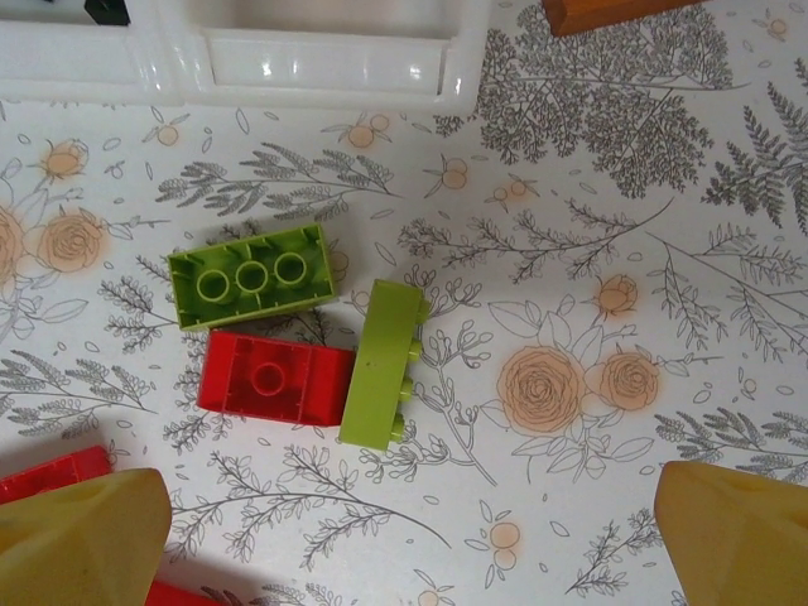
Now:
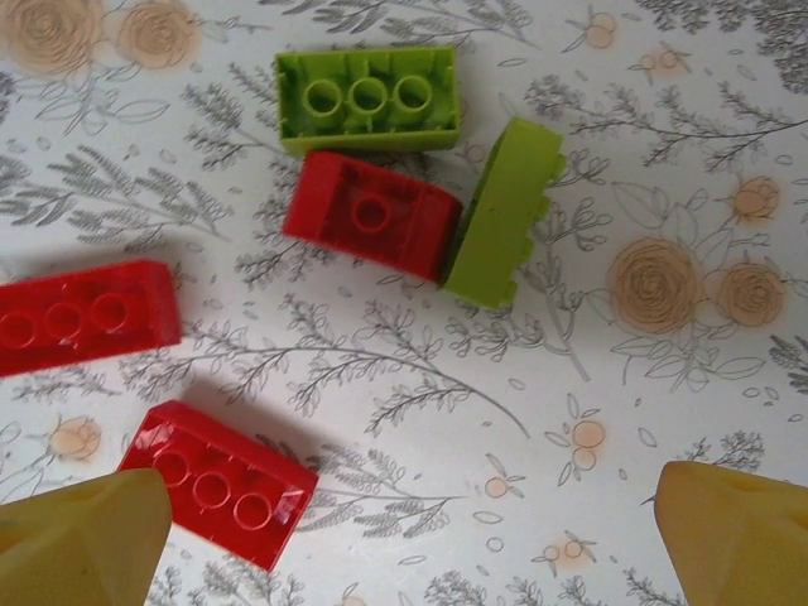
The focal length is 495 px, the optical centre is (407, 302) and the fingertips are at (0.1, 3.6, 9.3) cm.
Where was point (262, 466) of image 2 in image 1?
out of view
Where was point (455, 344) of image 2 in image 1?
[369, 472]
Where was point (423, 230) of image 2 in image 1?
[316, 385]
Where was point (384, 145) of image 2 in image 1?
[274, 314]
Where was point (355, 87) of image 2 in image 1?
[239, 272]
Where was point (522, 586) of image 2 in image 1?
out of view
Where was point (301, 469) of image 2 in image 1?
out of view
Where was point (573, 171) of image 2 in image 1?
[451, 299]
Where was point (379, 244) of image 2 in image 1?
[280, 404]
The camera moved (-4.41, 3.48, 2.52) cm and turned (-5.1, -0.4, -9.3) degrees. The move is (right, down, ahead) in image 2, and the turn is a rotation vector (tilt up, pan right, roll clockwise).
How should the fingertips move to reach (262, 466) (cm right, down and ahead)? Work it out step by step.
Same point in image 1: out of view, so can't triangulate
Depth ≈ 17.1 cm
Right of the camera = (x - centre x) × depth / focal length = (262 - 407) × 17.1 / 495 = -5.0 cm
Down from the camera = (y - centre y) × depth / focal length = (466 - 302) × 17.1 / 495 = 5.7 cm
From the fingertips = (right, down, depth) - fingertips = (-5.0, 5.7, 17.1) - (0.1, 3.6, 9.3) = (-5.1, 2.1, 7.8) cm
Would the fingertips close on that exact spot? no
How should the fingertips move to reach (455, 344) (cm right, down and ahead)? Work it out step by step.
Same point in image 1: (369, 472)
Lens distortion: small
Corrected for the turn = (369, 472) rotated by (5.1, 0.4, 9.3) degrees = (351, 416)
Disparity in x = 351 - 455 = -104 px
Pixels from centre = 351 - 407 = -56 px
Depth = (focal length × move right - pixels from centre × move ahead) / disparity = (495 × (-4.41) - (-56) × 2.52) / (-104) = (-2182.95 - (-141.12)) / (-104) = -2041.83 / (-104) = 19.6 cm
Right of the camera = (x - centre x) × depth / focal length = (455 - 407) × 19.6 / 495 = 1.9 cm
Down from the camera = (y - centre y) × depth / focal length = (344 - 302) × 19.6 / 495 = 1.7 cm
From the fingertips = (right, down, depth) - fingertips = (1.9, 1.7, 19.6) - (0.1, 3.6, 9.3) = (1.8, -1.9, 10.3) cm
Would the fingertips close on that exact spot? no
